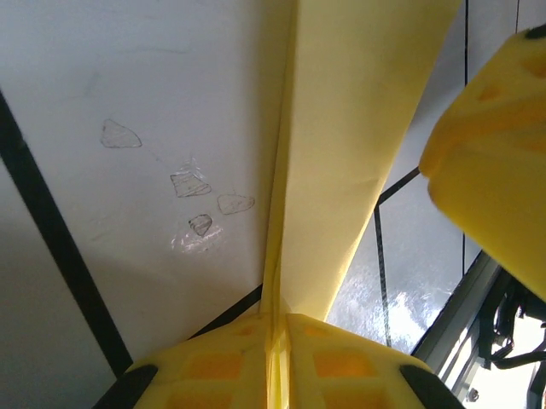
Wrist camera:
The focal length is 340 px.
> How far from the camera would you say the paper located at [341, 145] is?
10.3 cm
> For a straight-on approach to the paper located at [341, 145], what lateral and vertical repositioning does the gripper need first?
2.0 cm to the right / 4.3 cm up
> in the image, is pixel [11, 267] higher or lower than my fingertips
higher
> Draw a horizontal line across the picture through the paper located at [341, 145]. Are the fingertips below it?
yes
